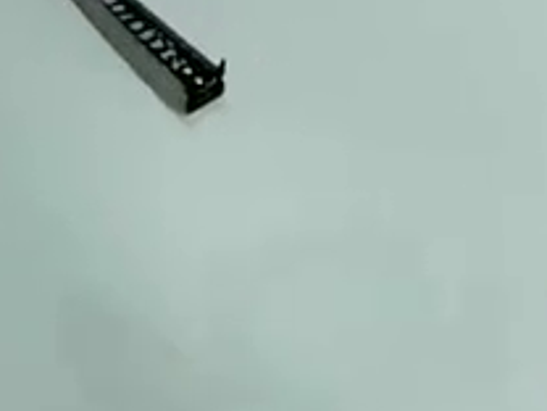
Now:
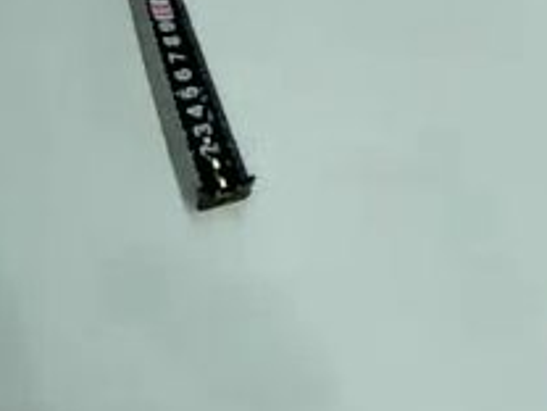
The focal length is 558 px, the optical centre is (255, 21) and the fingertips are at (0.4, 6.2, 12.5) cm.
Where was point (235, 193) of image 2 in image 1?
[212, 87]
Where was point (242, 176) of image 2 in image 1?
[213, 70]
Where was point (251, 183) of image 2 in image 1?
[221, 72]
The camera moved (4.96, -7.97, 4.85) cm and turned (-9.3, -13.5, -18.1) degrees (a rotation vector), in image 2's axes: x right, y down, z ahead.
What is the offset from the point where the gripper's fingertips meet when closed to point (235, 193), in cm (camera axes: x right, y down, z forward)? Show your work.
In image 1: (212, 87)
Lens distortion: small
Corrected for the turn = (212, 87) rotated by (9.3, 13.5, 18.1) degrees = (338, 1)
Disparity in y = 1 - 193 = -192 px
Pixels from centre = 1 - 21 = -20 px
Depth = (focal length * move down - pixels from centre * move ahead) / disparity = (558 * (-7.97) - (-20) * 4.85) / (-192) = (-4447.26 - (-97)) / (-192) = -4350.26 / (-192) = 22.7 cm
Right of the camera ~ -0.9 cm
Down from the camera ~ 7.2 cm
Offset = (right, down, depth) - fingertips = (-0.9, 7.2, 22.7) - (0.4, 6.2, 12.5) = (-1.3, 1.0, 10.2) cm
Between the fingers? no
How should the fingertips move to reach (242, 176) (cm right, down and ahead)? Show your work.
In image 1: (213, 70)
Lens distortion: small
Corrected for the turn = (213, 70) rotated by (9.3, 13.5, 18.1) degrees = (344, -14)
Disparity in y = -14 - 176 = -190 px
Pixels from centre = -14 - 21 = -35 px
Depth = (focal length * move down - pixels from centre * move ahead) / disparity = (558 * (-7.97) - (-35) * 4.85) / (-190) = (-4447.26 - (-169.75)) / (-190) = -4277.51 / (-190) = 22.5 cm
Right of the camera ~ -0.5 cm
Down from the camera ~ 6.4 cm
Offset = (right, down, depth) - fingertips = (-0.5, 6.4, 22.5) - (0.4, 6.2, 12.5) = (-0.9, 0.2, 10.0) cm
Between the fingers? no
